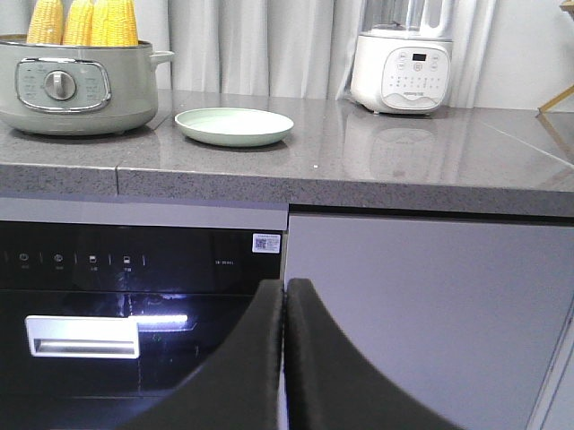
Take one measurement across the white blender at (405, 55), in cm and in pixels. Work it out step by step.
True size ≈ 20.7 cm
Edge pixels: (356, 53), (449, 58)
Apparent size = √((449 − 356)² + (58 − 53)²) = 93 px
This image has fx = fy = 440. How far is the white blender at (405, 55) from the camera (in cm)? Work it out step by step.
Distance = focal length × true size ÷ apparent size = 440 × 20.7 ÷ 93 = 97.9 cm
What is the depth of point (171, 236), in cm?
63.3
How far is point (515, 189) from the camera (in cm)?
63.5
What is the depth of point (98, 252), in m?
0.64
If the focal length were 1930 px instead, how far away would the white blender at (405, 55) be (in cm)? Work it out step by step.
Distance = focal length × true size ÷ apparent size = 1930 × 20.7 ÷ 93 = 429.6 cm
